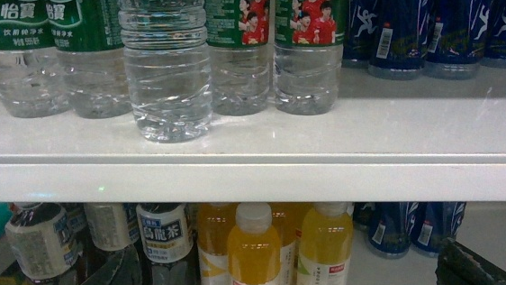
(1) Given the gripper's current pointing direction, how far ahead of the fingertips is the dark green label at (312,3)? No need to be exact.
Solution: 24 cm forward.
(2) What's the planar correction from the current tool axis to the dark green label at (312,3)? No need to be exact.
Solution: The gripper should go 4 cm right and 4 cm up.
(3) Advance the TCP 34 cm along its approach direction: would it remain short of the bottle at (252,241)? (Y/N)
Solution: N
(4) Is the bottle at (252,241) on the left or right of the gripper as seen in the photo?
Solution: That's left.
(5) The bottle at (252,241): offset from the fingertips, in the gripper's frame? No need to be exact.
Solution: Using the gripper's own axes, the move from the fingertips to the bottle at (252,241) is 1 cm left, 20 cm down and 23 cm forward.
